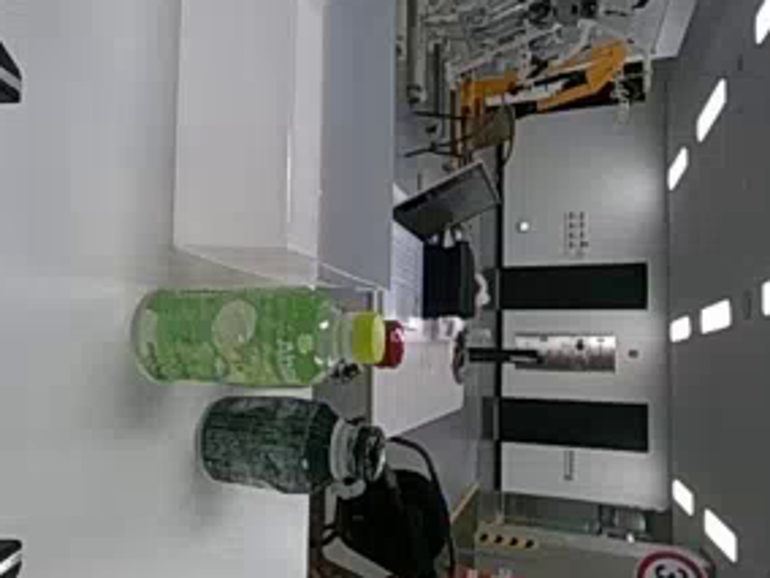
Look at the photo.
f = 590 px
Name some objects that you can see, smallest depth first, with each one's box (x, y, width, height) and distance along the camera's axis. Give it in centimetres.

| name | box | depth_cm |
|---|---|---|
| green bottle | [133, 288, 252, 100] | 34.2 |
| dark bottle | [198, 396, 187, 98] | 40.9 |
| black computer monitor | [393, 163, 109, 76] | 145.1 |

